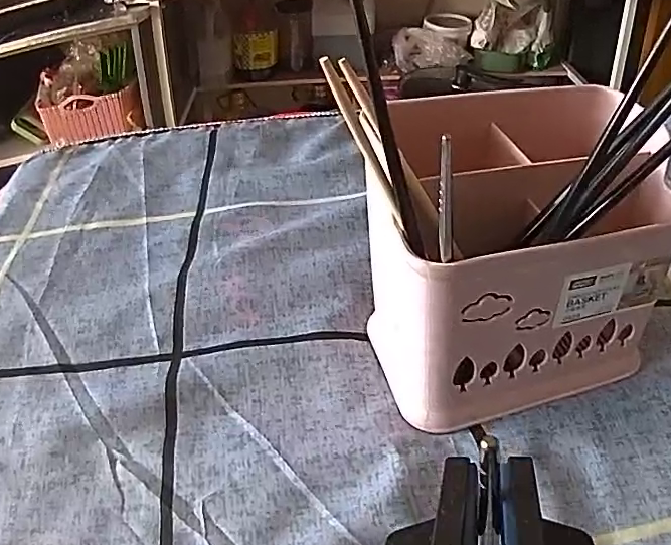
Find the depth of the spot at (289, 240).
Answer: About 44.0 cm
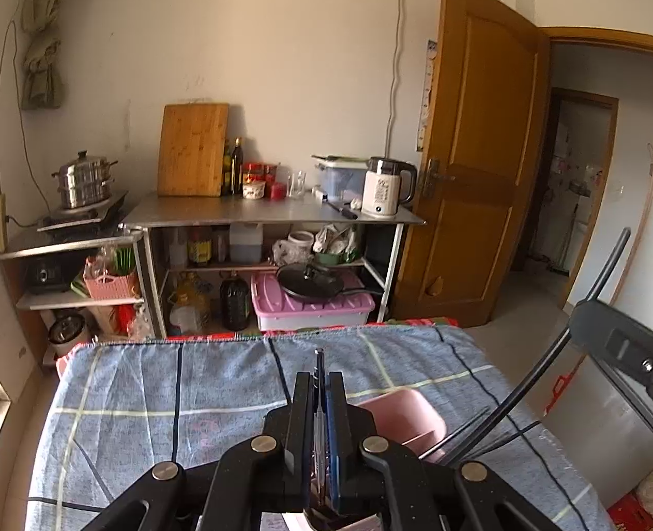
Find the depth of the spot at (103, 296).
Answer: About 102.8 cm
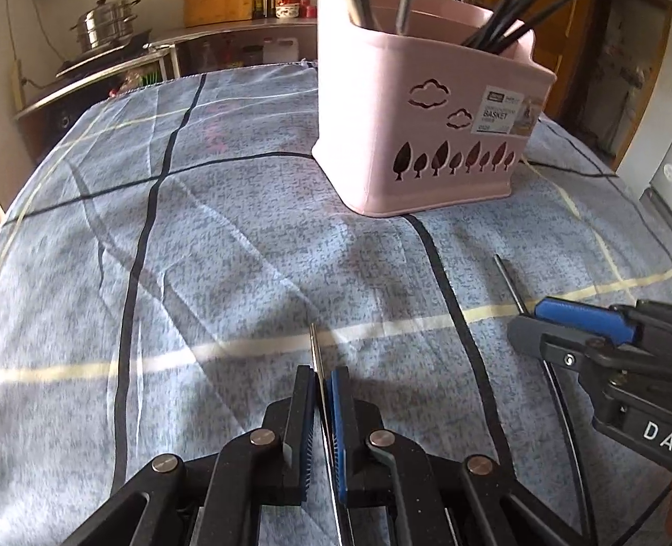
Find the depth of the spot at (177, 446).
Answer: About 9.9 cm
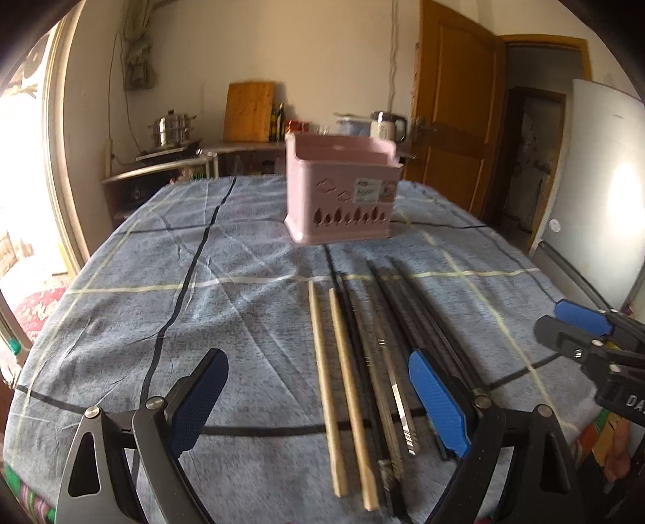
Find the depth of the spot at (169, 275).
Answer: About 24.8 cm
